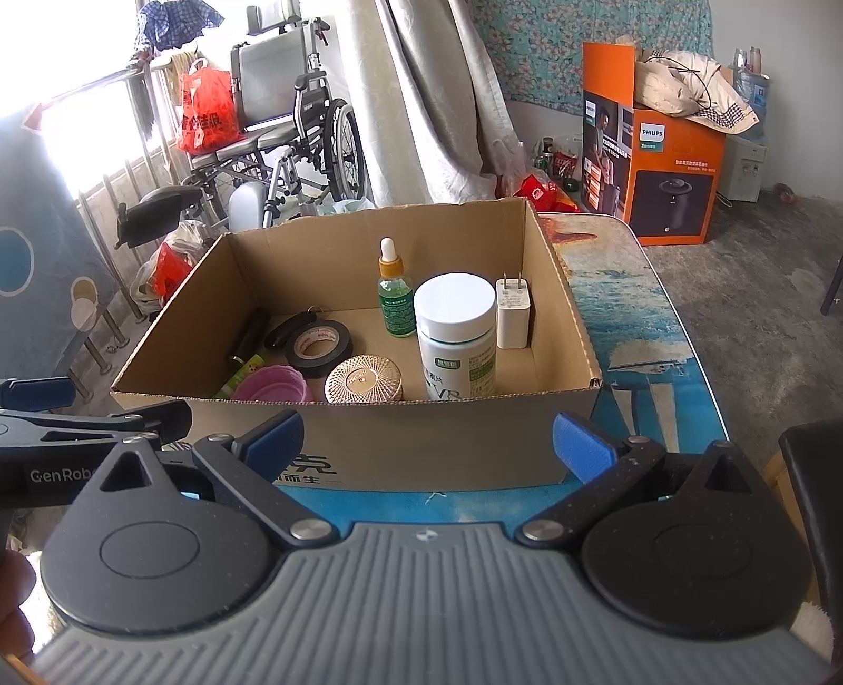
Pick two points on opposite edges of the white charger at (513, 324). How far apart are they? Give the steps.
Actual size ≈ 6.6 cm
Edges: (513, 278), (514, 349)
Size in pixels = √((514 - 513)² + (349 - 278)²) = 71 px
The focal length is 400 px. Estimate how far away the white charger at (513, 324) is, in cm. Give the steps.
Distance from the camera = focal length × actual size / size in pixels = 400 × 6.6 / 71 = 37.2 cm
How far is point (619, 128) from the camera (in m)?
1.14
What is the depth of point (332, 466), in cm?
24.0
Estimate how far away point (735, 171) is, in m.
1.52
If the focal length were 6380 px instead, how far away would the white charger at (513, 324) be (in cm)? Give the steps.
Distance from the camera = focal length × actual size / size in pixels = 6380 × 6.6 / 71 = 593.1 cm
